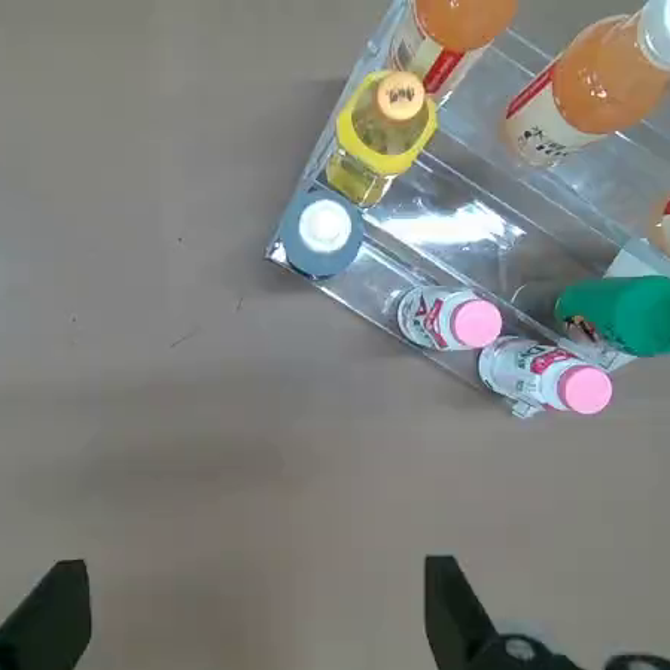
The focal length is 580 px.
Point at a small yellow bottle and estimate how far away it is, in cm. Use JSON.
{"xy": [386, 122], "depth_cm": 35.0}
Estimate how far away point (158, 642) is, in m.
0.708
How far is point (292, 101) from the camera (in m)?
0.632
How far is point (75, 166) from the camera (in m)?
0.642
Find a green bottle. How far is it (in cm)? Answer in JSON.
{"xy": [646, 316], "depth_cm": 43.4}
